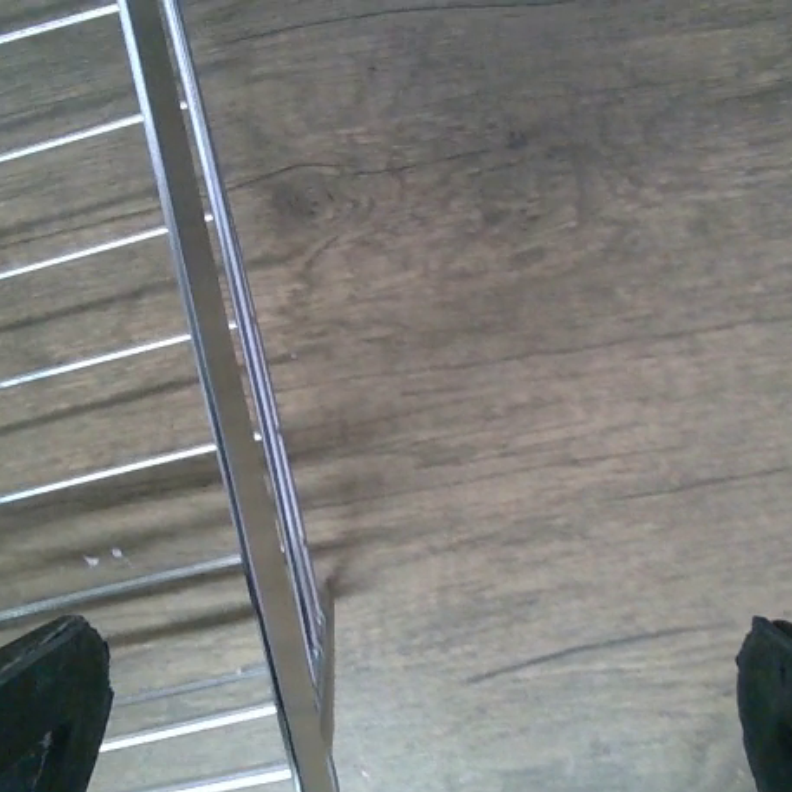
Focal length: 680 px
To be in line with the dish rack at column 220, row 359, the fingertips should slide 2.7 centimeters left.
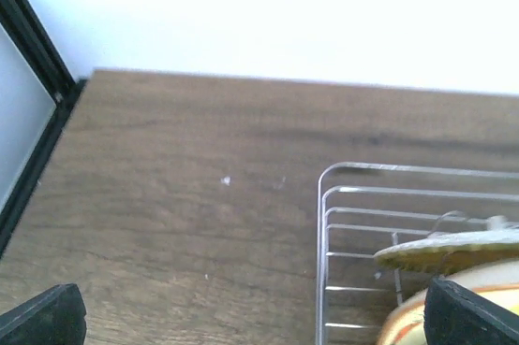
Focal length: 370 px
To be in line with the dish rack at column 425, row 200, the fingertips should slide 18.4 centimeters right.
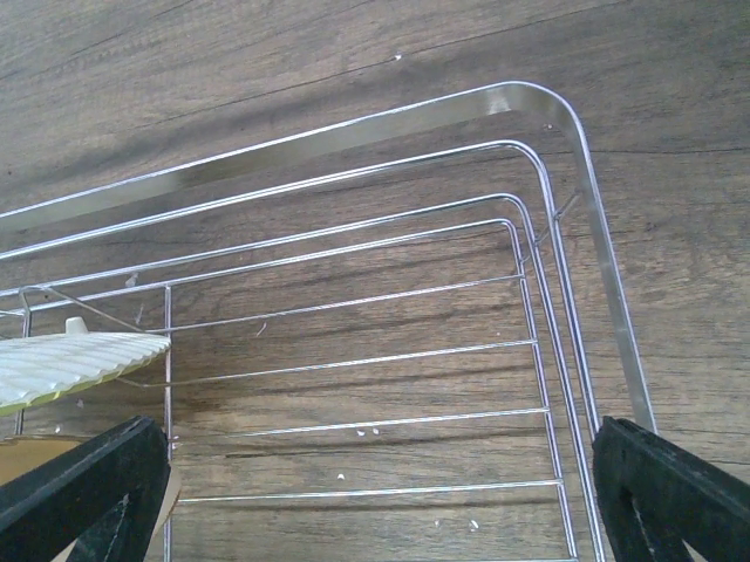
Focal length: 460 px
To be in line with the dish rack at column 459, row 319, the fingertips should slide 4.2 centimeters right.
